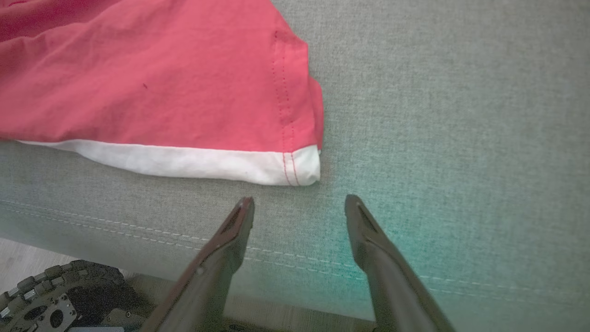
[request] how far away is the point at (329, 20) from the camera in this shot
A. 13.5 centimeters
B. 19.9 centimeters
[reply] A
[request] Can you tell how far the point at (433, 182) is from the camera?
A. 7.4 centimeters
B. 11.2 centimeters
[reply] B
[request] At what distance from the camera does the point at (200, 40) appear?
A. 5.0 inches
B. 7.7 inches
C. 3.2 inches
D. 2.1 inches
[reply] A
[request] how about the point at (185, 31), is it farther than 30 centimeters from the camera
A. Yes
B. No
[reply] B
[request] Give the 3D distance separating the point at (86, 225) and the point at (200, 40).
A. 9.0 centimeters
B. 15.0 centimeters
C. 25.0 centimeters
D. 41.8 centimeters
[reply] B
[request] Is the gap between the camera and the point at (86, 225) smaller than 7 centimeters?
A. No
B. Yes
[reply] A
